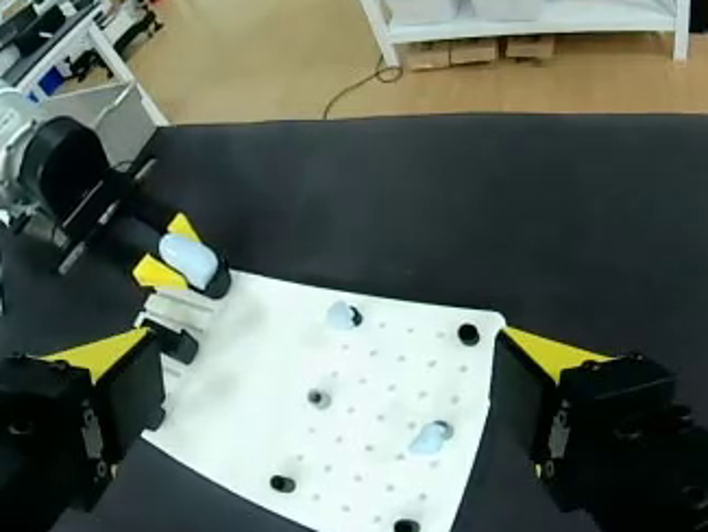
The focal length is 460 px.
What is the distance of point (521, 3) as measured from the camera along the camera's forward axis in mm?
1297

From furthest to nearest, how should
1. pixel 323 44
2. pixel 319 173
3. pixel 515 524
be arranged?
pixel 323 44 > pixel 319 173 > pixel 515 524

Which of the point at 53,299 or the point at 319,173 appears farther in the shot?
the point at 53,299

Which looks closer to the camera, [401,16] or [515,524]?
[515,524]

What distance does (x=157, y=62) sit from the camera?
9.123 feet

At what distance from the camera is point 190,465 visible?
291 millimetres

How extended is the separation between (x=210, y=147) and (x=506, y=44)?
146.7 centimetres

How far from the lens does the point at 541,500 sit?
8.44 inches

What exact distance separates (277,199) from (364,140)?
0.319ft

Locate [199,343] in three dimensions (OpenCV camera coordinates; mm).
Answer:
(-119, 64, 346)

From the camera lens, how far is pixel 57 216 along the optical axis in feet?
1.054

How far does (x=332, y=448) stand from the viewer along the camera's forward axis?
268 millimetres

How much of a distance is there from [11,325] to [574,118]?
65.7cm

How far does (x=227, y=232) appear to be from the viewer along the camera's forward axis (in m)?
0.416

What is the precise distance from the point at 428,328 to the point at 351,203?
0.448 ft

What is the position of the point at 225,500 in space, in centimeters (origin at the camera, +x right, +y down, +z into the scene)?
(-8.3, 16.2, 27.5)

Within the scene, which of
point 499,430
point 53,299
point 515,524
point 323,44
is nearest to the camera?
point 515,524

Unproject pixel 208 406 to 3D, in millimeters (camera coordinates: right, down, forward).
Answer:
(-103, 105, 312)

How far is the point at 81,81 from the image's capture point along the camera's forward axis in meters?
3.215

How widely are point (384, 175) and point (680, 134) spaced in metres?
0.254

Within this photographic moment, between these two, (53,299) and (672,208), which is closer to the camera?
(672,208)

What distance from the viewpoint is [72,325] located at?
0.423 meters

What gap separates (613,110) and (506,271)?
4.162ft
